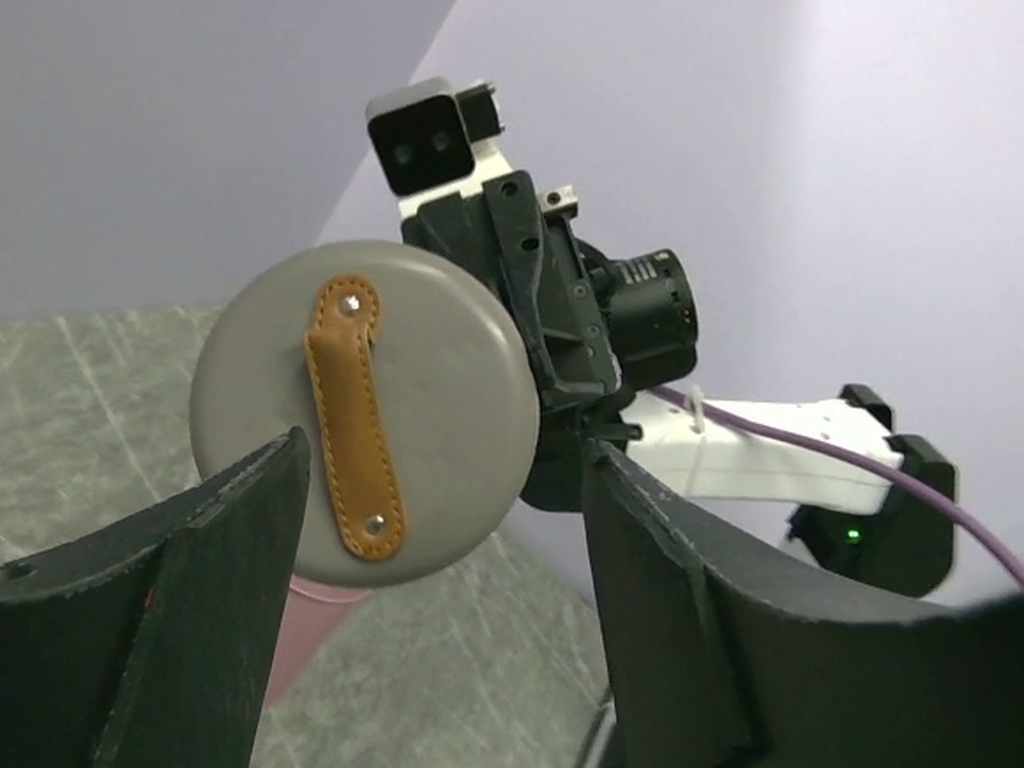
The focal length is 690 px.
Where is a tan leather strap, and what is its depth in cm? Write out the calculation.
Location: (353, 415)
Opposite edges: (336, 277), (369, 559)
Size in pixels = √((369 - 336)² + (559 - 277)²) = 284 px
Actual size ≈ 8.2 cm
Distance = focal length · actual size / size in pixels = 690 · 8.2 / 284 = 19.9 cm
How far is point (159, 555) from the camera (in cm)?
8.3
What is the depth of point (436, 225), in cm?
28.9
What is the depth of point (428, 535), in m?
0.199
